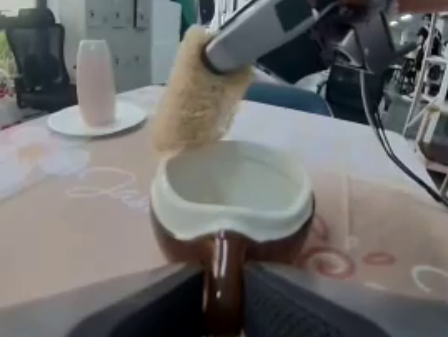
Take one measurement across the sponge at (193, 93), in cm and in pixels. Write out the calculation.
True span ≈ 5.0 cm
Endpoints: (168, 85), (236, 109)
Span in pixels = √((236 - 168)² + (109 - 85)²) = 72 px
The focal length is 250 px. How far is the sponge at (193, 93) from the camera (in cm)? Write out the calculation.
Distance from the camera = focal length × true span / span in pixels = 250 × 5.0 / 72 = 17.4 cm
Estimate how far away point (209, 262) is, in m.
0.109
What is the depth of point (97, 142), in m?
0.314
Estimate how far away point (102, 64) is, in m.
0.344
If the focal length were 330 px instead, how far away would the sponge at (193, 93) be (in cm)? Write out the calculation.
Distance from the camera = focal length × true span / span in pixels = 330 × 5.0 / 72 = 22.9 cm
